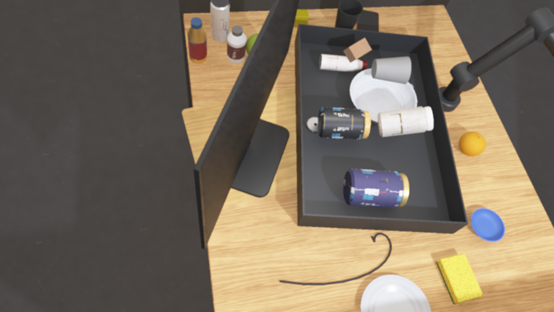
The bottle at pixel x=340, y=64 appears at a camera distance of 125.7 cm.
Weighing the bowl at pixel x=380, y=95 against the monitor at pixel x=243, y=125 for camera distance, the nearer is the monitor.
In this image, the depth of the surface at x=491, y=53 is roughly 111.4 cm.
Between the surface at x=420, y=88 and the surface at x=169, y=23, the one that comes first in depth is the surface at x=420, y=88.
